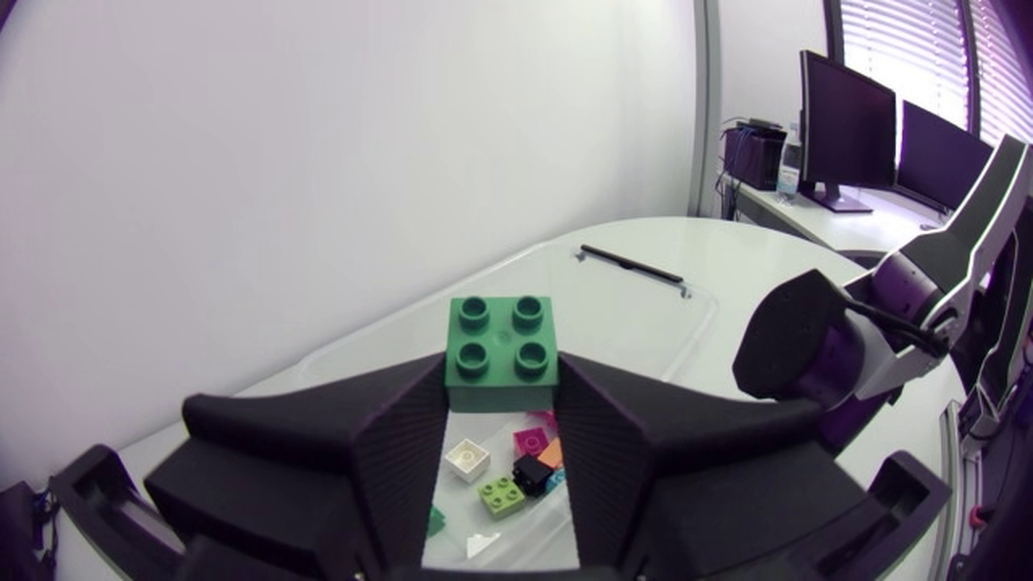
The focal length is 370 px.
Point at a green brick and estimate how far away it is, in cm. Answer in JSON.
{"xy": [501, 354], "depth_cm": 10.2}
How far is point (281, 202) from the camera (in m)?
0.422
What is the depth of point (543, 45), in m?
0.644
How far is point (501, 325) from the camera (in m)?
0.108
